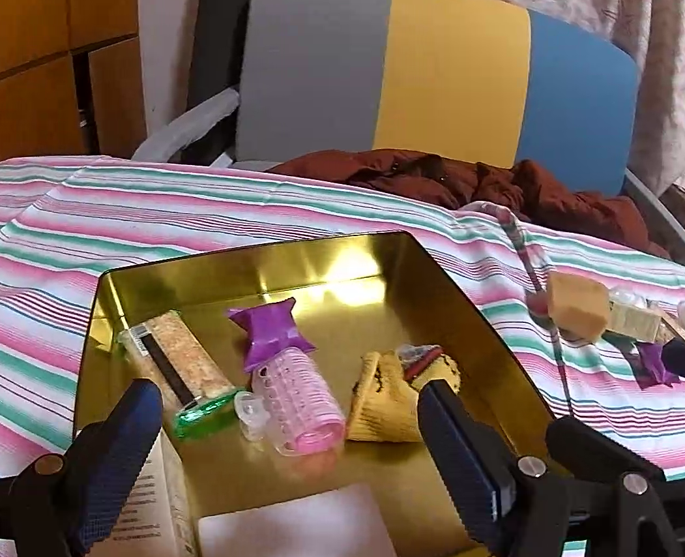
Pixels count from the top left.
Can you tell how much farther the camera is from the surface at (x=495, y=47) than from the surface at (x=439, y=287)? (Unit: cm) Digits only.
52.7

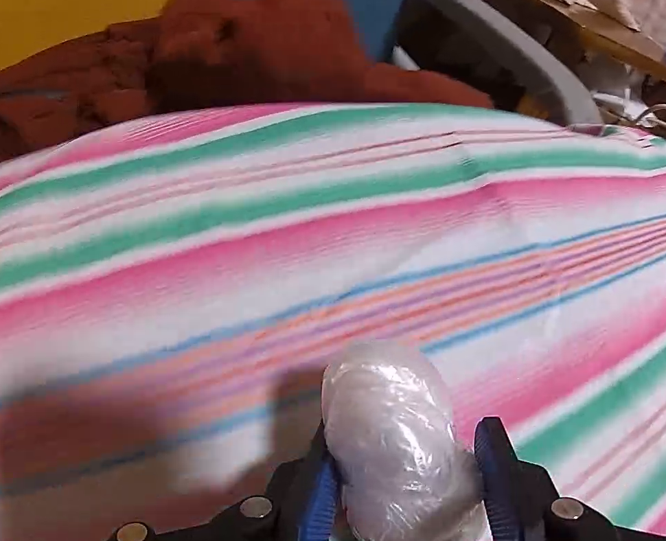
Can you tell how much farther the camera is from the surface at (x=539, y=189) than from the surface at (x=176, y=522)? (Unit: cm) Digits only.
10.9

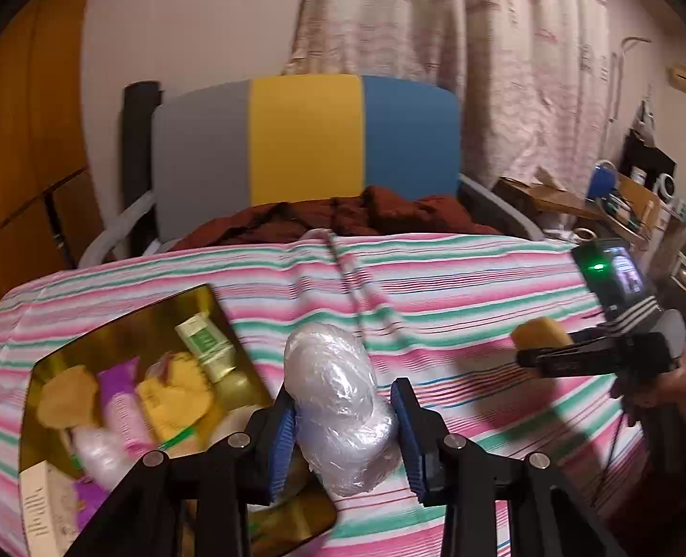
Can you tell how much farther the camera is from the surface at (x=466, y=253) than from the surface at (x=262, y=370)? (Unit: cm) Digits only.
22.3

